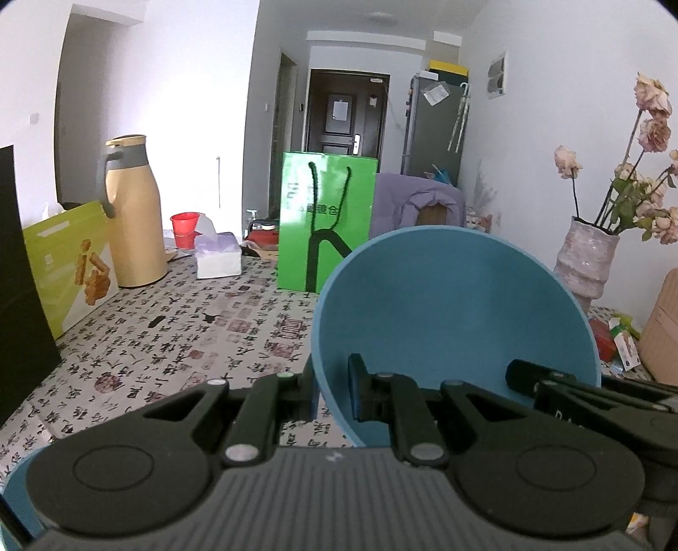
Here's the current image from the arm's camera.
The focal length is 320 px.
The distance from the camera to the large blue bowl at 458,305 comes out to 20 cm.
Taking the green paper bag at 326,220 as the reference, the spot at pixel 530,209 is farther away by 87 cm.
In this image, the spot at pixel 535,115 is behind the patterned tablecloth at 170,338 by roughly 87 cm.
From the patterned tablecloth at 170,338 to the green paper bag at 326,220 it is 35 cm.
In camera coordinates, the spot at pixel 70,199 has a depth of 297 cm.
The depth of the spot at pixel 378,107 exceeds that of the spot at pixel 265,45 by 183 cm.
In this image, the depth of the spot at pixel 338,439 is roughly 34 cm.
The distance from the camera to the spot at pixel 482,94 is 217 cm.
